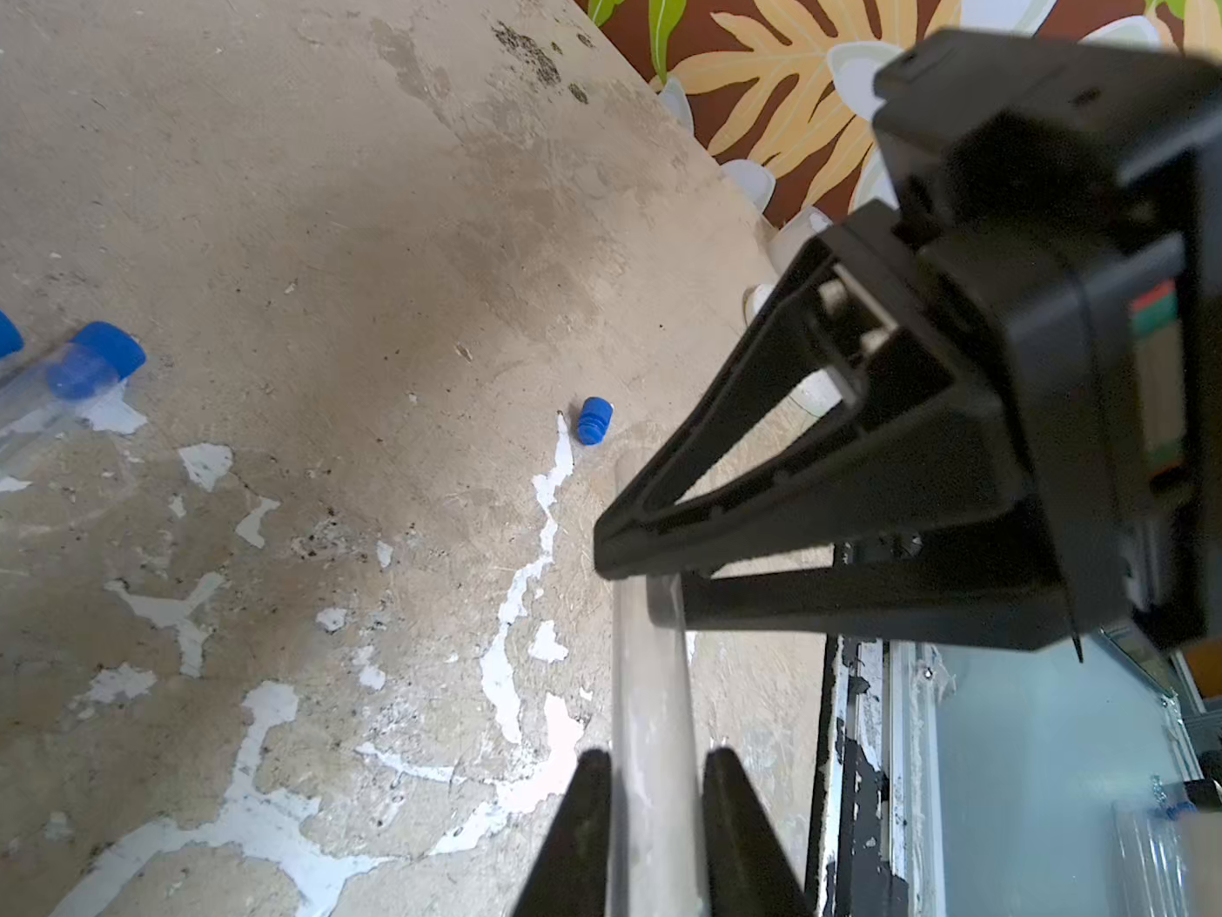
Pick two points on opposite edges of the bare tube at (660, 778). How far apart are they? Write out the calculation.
Actual span ~ 1.2 cm
Opposite edges: (614, 778), (698, 778)
Span in pixels = 698 - 614 = 84 px
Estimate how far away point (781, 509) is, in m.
0.095
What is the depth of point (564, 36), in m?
0.507
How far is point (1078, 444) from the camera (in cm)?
7.7
